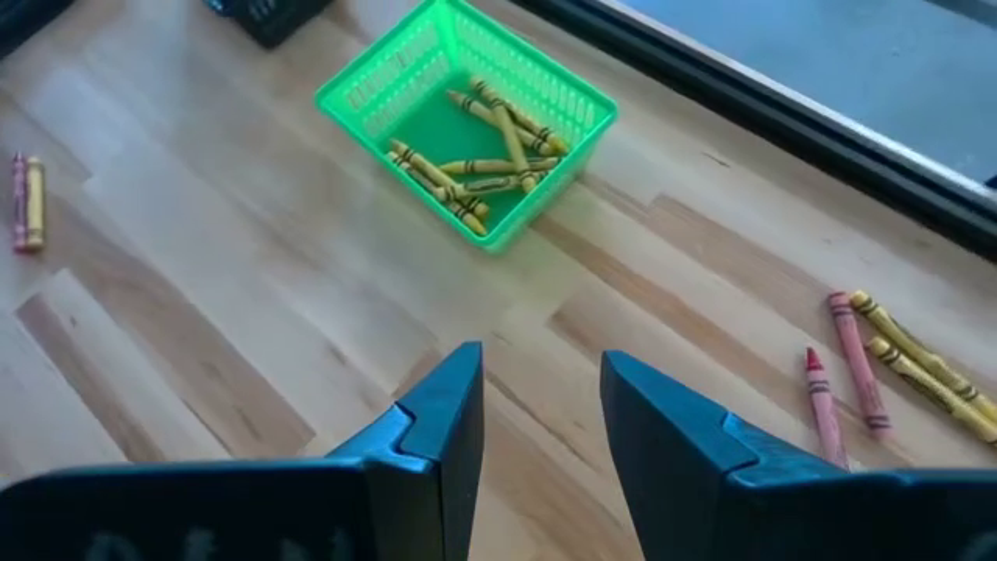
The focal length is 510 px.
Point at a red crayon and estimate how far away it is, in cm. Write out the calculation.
Location: (874, 410)
Endpoints: (835, 294), (883, 438)
Span in pixels = sqrt((883 - 835)^2 + (438 - 294)^2) = 152 px
Physical span: about 7.9 cm
Depth = focal length * physical span / span in pixels = 510 * 7.9 / 152 = 26.5 cm
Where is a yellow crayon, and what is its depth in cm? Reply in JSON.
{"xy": [863, 304], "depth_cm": 27.8}
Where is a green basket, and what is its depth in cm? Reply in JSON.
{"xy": [447, 45], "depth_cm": 34.7}
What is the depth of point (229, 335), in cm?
32.4
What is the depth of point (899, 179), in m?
0.293
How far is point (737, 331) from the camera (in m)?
0.288
